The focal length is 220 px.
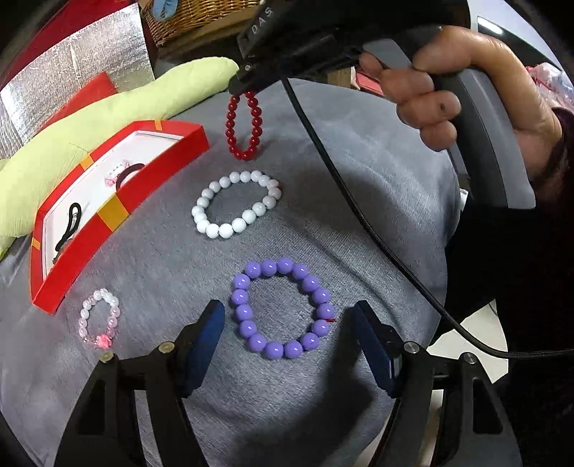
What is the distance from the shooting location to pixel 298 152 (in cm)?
20.1

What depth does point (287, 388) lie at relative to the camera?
9.5cm

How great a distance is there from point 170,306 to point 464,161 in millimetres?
186

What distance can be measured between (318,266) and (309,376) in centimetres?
6.5

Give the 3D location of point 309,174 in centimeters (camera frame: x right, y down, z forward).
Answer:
(2.0, -6.2, 18.1)

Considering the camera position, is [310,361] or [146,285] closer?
[310,361]

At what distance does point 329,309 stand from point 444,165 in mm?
261

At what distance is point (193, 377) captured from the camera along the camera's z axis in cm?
6.8

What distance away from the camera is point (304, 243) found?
142 millimetres

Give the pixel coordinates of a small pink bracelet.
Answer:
[100, 320]

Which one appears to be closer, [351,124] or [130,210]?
[130,210]

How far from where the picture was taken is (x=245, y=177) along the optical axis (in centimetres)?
17.6

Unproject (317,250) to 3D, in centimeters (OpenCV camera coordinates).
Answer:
(2.0, 0.2, 13.9)

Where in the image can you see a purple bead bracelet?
(283, 313)

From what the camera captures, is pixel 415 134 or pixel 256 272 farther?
pixel 415 134

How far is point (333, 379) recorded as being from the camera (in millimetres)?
98

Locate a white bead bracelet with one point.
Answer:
[235, 203]

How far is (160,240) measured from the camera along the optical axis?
150mm

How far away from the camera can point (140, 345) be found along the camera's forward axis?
0.104 m

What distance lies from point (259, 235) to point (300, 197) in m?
0.046
